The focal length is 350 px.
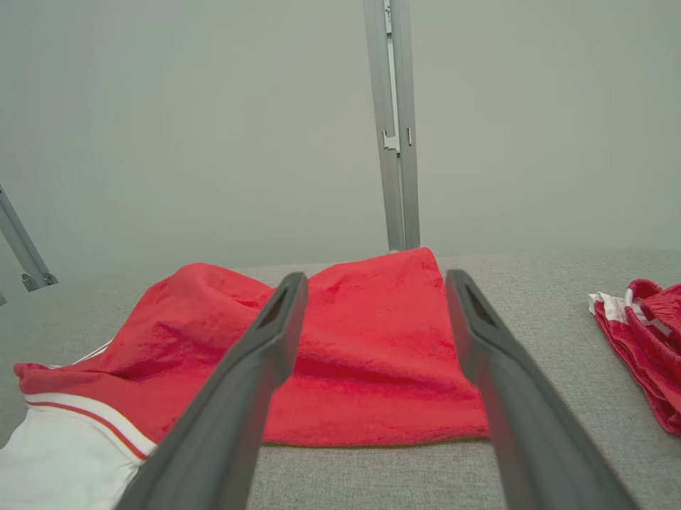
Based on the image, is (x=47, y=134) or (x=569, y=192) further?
(x=47, y=134)

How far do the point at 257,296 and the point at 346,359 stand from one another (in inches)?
5.19

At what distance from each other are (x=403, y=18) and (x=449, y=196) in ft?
1.125

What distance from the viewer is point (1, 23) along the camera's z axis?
0.724m

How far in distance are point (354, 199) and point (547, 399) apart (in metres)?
0.715

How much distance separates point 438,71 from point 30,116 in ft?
2.957

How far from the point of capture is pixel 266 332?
8.7 cm

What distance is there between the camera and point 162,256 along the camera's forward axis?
91.6 cm

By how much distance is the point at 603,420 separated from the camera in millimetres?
223

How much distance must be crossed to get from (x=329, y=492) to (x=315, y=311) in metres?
0.172

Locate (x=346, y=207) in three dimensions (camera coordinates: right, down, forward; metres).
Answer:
(0.014, -0.105, 0.773)

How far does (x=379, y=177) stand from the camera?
732mm

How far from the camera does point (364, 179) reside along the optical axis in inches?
29.15

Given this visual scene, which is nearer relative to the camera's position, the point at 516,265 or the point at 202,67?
the point at 516,265

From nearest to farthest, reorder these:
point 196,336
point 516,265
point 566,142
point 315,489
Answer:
point 315,489 < point 196,336 < point 516,265 < point 566,142

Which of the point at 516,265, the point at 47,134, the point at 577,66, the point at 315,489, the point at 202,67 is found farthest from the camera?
the point at 47,134

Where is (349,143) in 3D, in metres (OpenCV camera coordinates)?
(0.018, -0.228, 0.714)

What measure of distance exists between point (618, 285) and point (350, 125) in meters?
0.530

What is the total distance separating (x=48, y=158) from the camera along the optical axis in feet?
2.776

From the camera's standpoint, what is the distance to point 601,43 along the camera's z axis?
56.5 centimetres

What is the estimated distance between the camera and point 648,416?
0.720 feet

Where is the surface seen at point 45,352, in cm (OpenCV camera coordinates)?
(-32.9, 10.9, 40.0)
